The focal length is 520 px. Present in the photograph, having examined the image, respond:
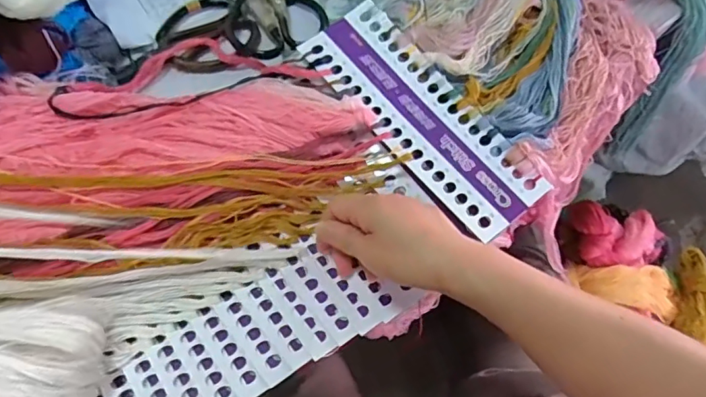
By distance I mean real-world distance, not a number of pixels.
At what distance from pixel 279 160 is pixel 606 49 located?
353 millimetres

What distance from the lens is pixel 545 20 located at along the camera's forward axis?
50.6 centimetres

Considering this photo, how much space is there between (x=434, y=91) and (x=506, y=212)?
0.417 ft

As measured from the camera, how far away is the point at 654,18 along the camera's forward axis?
23.42 inches

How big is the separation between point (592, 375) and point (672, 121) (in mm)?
786

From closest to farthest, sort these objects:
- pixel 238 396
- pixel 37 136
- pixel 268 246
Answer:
pixel 238 396, pixel 268 246, pixel 37 136

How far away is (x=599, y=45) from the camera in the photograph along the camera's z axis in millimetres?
522

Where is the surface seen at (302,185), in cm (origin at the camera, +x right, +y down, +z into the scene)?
(-4.2, -1.0, 44.7)

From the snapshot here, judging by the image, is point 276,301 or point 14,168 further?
point 14,168

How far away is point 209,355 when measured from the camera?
395 millimetres

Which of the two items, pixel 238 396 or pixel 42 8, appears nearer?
pixel 238 396

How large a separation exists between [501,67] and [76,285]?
41.0 centimetres

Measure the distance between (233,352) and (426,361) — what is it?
65.4 centimetres

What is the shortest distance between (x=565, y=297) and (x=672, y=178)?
3.400ft

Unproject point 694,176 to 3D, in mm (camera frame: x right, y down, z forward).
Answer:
(780, -50, 1141)

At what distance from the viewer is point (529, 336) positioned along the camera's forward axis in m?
0.331

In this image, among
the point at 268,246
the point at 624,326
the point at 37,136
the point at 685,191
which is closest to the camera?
the point at 624,326

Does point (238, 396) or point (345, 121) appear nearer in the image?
point (238, 396)

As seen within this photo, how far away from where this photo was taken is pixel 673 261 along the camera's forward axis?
967 millimetres

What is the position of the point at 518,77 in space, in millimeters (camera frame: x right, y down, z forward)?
(156, -113, 483)

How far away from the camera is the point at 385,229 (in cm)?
36.6

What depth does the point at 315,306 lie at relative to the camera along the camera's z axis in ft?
1.350

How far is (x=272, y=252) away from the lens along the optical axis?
431mm
